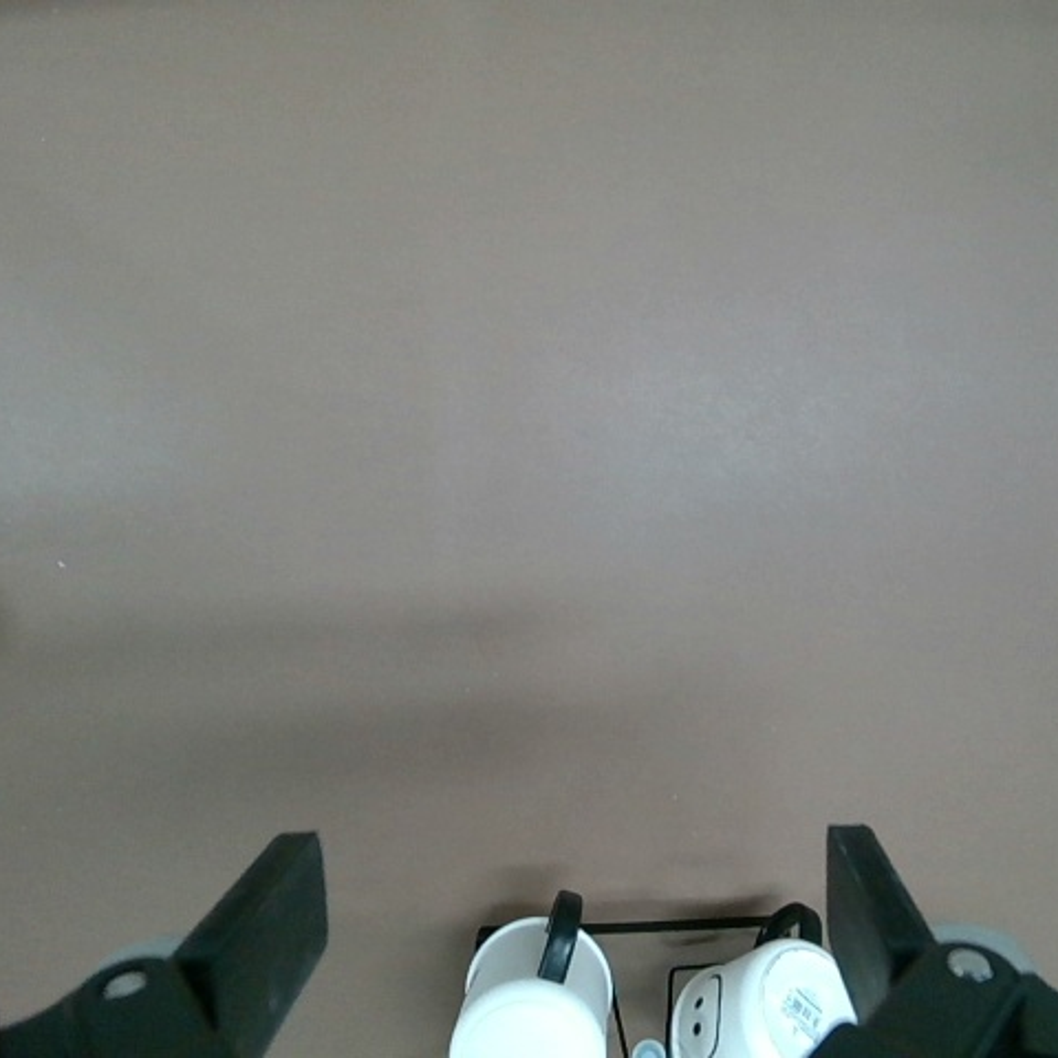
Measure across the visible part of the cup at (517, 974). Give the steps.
Actual size ≈ 8.7 cm
Edges: (468, 974), (609, 974)
Size in the image = 609 - 468 = 141 px
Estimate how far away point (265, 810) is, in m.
0.606
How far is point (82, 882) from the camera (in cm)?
60.4
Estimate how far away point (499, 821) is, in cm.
61.5
